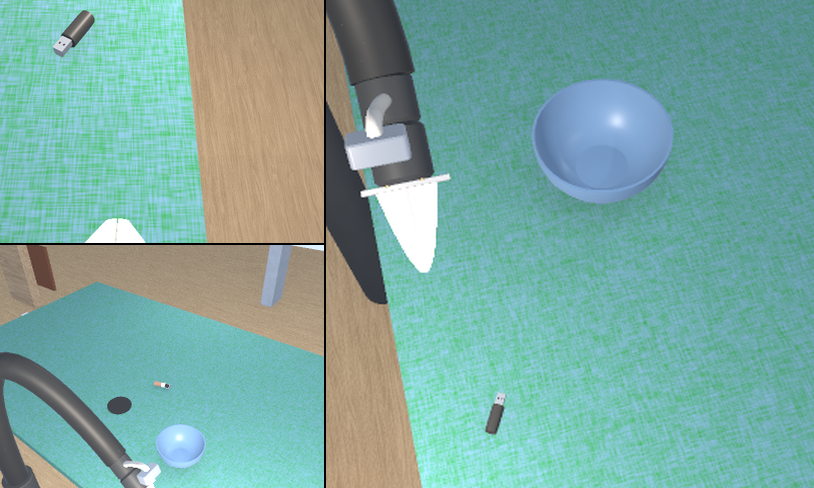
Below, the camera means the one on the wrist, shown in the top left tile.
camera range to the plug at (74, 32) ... 243 millimetres
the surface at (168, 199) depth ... 205 millimetres
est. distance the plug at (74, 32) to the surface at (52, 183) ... 107 millimetres
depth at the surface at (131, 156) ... 216 millimetres
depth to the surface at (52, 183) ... 203 millimetres
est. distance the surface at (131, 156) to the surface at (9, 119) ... 83 millimetres
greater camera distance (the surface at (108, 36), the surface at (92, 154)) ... the surface at (108, 36)
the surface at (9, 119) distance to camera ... 220 millimetres
